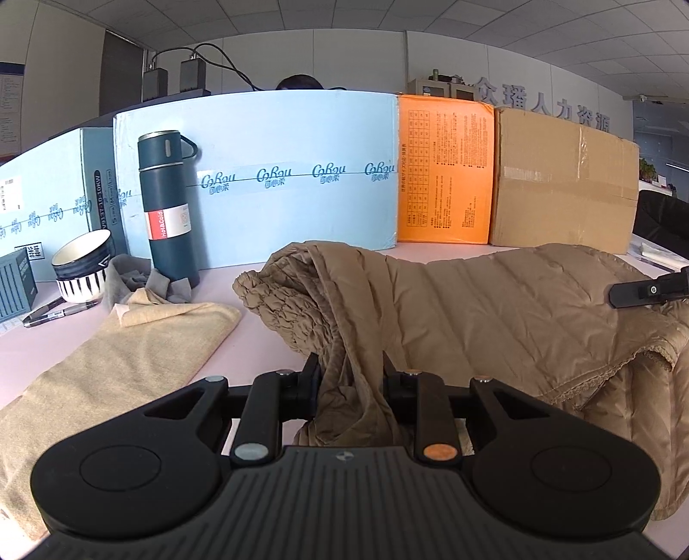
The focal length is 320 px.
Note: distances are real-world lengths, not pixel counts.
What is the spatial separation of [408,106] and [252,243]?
1.223 feet

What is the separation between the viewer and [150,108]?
1.225 feet

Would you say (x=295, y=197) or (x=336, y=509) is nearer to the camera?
(x=336, y=509)

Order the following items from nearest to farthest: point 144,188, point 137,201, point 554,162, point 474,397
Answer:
point 474,397 → point 144,188 → point 137,201 → point 554,162

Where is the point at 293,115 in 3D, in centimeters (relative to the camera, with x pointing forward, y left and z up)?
(44.4, 8.0, 25.4)

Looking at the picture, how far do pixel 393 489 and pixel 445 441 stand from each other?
1.9 centimetres

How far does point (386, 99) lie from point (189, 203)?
0.36m

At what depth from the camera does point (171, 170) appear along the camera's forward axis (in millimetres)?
361

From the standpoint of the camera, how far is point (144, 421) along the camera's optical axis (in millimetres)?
63

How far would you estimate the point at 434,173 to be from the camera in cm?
56.9

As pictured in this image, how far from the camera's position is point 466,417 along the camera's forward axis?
0.09 metres

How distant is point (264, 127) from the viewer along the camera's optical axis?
17.30 inches

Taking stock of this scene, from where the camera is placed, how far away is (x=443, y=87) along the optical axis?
3.26 m

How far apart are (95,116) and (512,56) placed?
524.4cm

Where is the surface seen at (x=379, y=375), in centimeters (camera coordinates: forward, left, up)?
(11.1, -1.2, -3.4)

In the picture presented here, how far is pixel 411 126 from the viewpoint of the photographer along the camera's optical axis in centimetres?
53.9

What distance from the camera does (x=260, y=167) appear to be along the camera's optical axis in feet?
1.51

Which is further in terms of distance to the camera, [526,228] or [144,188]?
[526,228]

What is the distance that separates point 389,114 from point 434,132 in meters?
0.11

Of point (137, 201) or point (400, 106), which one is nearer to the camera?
point (137, 201)

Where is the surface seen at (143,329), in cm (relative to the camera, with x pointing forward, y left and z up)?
(29.3, 21.5, -5.1)

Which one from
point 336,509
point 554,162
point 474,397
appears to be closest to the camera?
point 336,509

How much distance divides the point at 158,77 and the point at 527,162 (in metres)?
0.72
